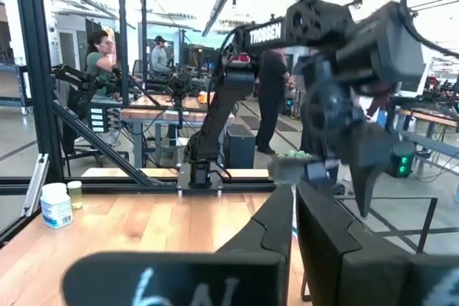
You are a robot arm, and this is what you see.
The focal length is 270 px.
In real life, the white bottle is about 4 inches long.
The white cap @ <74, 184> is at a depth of 24 inches.
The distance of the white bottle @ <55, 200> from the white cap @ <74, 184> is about 3 inches.
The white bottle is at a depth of 21 inches.
